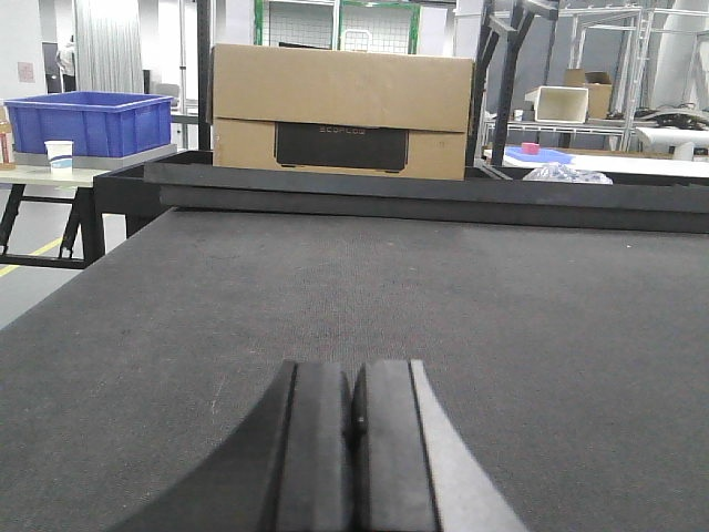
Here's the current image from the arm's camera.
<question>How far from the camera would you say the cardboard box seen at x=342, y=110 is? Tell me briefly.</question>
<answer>About 944 millimeters.</answer>
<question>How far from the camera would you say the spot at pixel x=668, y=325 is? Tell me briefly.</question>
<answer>About 579 millimeters.</answer>
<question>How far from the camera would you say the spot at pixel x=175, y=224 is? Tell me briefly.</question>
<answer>About 887 millimeters.</answer>
